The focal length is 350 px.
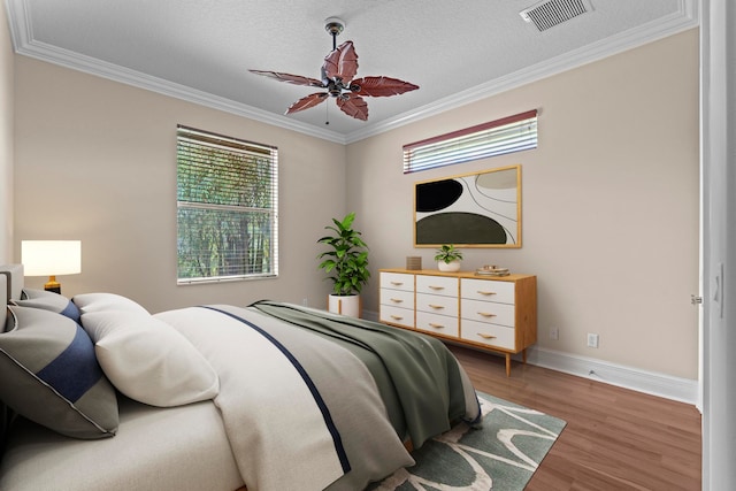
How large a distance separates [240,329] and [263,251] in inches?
103

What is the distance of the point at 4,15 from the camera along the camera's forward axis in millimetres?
2246

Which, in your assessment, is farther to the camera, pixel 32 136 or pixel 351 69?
pixel 32 136

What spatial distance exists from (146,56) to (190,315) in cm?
239

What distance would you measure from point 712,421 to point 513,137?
10.1 feet

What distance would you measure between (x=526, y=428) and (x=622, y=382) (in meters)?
1.24

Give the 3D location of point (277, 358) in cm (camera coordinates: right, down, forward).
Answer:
(-38, 47, 146)

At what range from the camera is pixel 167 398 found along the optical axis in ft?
3.91

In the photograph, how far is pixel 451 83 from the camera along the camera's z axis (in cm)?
347

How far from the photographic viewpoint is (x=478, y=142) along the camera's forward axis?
3.63m

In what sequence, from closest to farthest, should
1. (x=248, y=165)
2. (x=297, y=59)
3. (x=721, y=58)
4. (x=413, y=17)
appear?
(x=721, y=58) < (x=413, y=17) < (x=297, y=59) < (x=248, y=165)

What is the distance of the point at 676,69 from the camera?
8.23 feet

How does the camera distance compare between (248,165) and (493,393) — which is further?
(248,165)

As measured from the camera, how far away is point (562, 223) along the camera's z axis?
3064 mm

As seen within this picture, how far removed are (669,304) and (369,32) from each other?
299 cm

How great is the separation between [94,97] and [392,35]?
8.69 feet

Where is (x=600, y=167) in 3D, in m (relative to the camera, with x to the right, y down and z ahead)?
(1.89, -0.64, 2.85)

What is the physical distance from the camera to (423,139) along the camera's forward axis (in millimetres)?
4113

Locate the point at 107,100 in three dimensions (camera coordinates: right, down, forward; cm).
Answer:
(-235, -131, 316)

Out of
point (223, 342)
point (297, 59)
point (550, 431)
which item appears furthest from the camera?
point (297, 59)

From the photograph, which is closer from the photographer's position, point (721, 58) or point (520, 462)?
point (721, 58)

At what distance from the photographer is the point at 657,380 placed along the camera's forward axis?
8.46 feet

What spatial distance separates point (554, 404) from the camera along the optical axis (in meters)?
2.41
